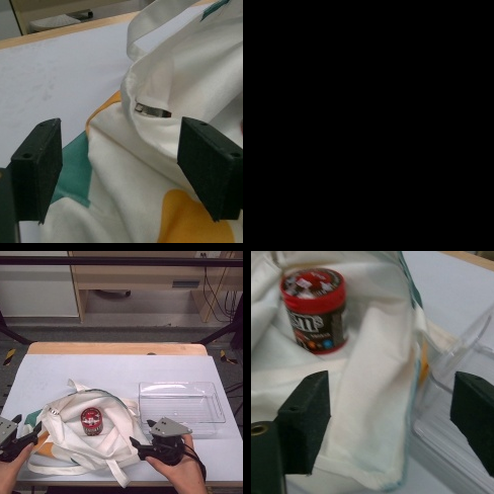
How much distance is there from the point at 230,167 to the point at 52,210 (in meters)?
0.119

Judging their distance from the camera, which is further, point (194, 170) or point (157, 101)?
point (157, 101)

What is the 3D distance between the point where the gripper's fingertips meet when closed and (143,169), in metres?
0.055

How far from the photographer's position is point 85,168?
0.187 meters

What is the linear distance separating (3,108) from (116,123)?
167 mm

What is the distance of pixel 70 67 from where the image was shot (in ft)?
1.056

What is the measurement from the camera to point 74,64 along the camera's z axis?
32.8 centimetres

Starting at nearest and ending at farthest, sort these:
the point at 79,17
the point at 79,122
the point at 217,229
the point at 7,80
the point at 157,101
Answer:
the point at 217,229 < the point at 157,101 < the point at 79,122 < the point at 7,80 < the point at 79,17

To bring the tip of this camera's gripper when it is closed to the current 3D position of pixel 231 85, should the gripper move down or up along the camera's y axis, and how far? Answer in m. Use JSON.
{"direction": "up", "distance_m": 0.039}

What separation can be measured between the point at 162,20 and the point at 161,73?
7.0 centimetres

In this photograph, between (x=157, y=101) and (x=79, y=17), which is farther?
(x=79, y=17)

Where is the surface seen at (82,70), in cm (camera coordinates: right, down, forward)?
(-5.7, -7.4, 31.5)

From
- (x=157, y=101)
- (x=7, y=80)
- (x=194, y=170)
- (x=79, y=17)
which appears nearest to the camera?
(x=194, y=170)

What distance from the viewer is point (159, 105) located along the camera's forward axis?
173mm

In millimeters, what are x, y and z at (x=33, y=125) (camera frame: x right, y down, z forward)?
(-99, 4, 238)

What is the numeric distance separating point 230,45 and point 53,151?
204 millimetres

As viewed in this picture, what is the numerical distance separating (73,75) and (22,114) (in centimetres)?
9.3

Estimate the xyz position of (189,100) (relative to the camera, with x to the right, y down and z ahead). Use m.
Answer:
(0.057, -0.018, 0.193)

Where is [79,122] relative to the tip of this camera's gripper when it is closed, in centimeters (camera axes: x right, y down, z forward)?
(-4.4, -0.6, 12.6)

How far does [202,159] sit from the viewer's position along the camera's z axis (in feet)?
0.287

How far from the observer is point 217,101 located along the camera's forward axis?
19.8 cm

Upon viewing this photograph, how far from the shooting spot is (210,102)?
195mm

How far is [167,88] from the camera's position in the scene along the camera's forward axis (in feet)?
0.633

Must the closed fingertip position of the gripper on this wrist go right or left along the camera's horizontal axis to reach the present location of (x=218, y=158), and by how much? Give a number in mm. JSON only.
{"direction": "right", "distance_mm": 35}

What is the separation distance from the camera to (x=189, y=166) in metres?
0.098

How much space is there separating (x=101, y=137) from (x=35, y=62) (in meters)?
0.225

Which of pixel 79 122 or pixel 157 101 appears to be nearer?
pixel 157 101
